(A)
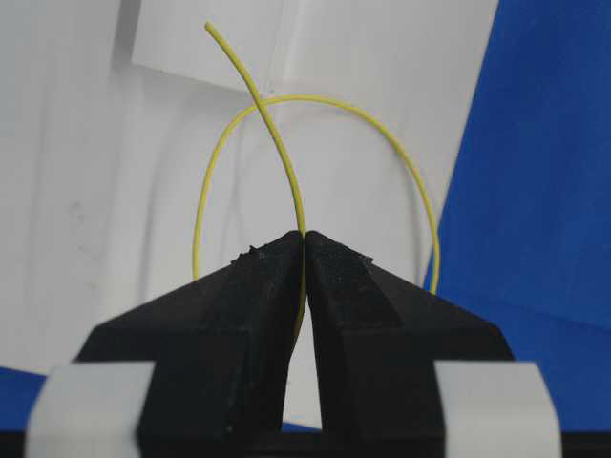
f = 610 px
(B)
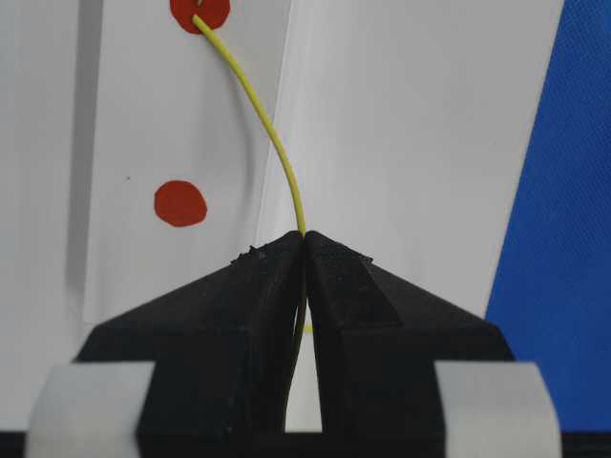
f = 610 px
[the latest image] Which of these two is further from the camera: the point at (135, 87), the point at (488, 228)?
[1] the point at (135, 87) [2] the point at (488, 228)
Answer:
2
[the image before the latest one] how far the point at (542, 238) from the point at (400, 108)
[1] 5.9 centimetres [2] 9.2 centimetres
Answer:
2
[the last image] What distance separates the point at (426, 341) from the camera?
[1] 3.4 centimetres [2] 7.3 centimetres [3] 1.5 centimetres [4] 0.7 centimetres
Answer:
2
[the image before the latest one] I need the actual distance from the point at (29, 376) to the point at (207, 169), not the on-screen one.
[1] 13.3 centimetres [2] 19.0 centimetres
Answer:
1
